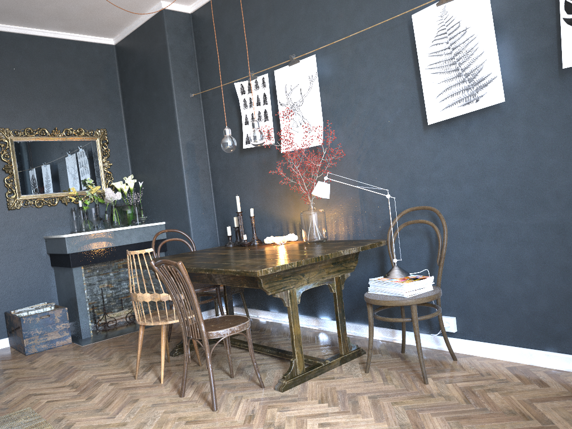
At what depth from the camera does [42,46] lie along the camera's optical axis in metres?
4.93

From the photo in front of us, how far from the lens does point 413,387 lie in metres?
2.60

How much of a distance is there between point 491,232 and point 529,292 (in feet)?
1.27

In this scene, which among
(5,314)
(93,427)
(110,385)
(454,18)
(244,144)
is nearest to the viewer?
(93,427)

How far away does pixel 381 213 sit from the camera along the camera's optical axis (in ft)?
11.1

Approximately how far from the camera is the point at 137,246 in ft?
16.0

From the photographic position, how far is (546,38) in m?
2.50

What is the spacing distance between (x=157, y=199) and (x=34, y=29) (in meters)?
2.02

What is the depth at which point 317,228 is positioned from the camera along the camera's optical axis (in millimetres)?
3462

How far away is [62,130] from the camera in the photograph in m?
5.02

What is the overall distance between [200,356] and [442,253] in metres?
1.86

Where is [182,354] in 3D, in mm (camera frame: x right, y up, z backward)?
(-772, -984, -3692)

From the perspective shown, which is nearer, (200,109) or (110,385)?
(110,385)

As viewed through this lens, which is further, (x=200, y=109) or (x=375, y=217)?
(x=200, y=109)

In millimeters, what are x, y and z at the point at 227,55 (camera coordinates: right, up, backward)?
(-530, 1502, -4458)

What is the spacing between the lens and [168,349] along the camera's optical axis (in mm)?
3517

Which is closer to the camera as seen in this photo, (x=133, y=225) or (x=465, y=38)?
(x=465, y=38)

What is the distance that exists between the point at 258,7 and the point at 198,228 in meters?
2.04

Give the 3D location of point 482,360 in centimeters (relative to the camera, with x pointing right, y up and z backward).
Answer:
(114, -80, -287)

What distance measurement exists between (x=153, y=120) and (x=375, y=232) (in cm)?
272

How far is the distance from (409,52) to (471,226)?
3.74 ft

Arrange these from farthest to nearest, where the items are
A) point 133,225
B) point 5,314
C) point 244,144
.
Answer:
point 133,225 → point 5,314 → point 244,144

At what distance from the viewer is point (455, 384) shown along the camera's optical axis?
2577 millimetres
